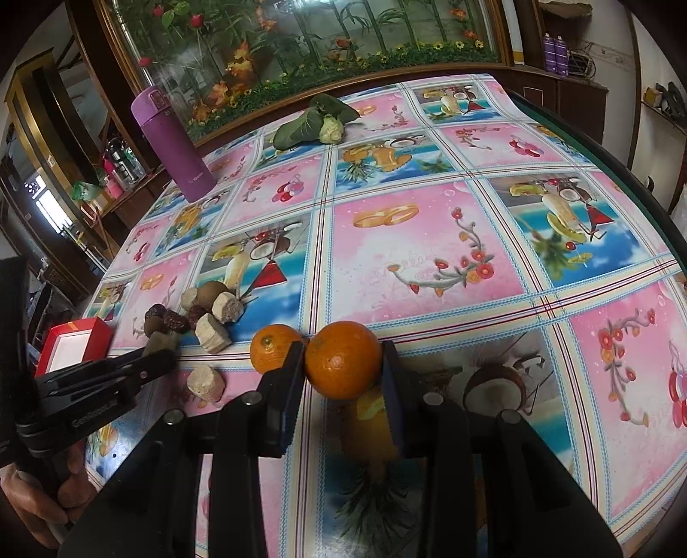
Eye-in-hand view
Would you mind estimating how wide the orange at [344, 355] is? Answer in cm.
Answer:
3.2
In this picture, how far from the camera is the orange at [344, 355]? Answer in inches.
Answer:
3.9
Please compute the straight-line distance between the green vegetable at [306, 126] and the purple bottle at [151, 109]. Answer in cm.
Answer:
25.2
